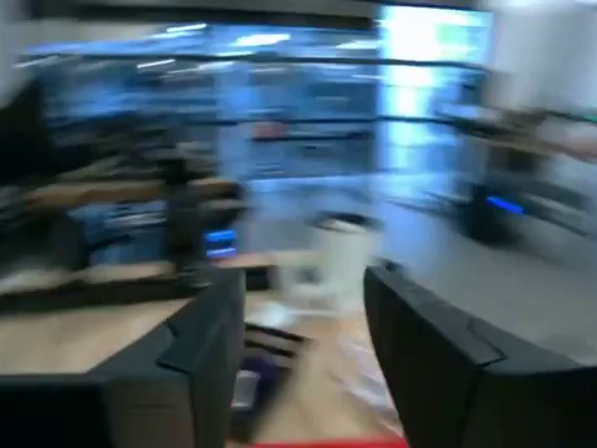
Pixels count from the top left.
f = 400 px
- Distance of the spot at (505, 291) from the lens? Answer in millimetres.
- 2594 millimetres.
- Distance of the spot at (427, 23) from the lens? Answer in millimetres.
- 4645 millimetres.
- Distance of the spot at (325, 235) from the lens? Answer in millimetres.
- 646 millimetres.
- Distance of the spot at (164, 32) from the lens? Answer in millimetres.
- 3988 millimetres.
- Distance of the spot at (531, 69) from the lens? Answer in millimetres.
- 3715 millimetres.
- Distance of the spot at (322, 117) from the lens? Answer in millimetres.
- 4711 millimetres.
